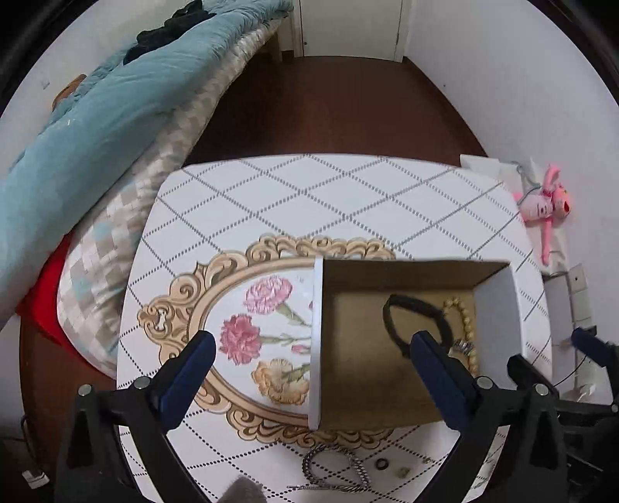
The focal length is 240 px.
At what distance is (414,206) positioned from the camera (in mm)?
259

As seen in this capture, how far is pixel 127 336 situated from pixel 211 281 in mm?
131

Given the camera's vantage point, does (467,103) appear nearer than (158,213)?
No

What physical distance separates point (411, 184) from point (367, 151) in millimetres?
728

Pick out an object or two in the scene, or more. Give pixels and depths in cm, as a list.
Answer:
- table (348,186): 27.2 cm
- box (499,310): 16.5 cm

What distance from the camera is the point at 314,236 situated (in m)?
0.246

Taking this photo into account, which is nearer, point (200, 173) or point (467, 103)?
point (200, 173)

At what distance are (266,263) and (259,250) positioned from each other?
1.6 cm

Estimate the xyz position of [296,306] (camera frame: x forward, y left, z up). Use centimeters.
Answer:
(21.9, 1.4, -4.1)

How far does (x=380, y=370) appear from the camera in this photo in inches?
7.53

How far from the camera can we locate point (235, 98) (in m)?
1.121

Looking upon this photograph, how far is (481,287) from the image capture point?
197mm

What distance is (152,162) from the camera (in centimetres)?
31.1

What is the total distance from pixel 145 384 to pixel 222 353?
15.1 centimetres

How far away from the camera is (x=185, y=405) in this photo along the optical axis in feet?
0.229

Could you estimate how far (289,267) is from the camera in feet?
0.767

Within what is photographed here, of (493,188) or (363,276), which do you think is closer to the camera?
(363,276)

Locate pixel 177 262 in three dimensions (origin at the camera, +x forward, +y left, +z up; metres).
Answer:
(0.240, 0.154, 0.001)
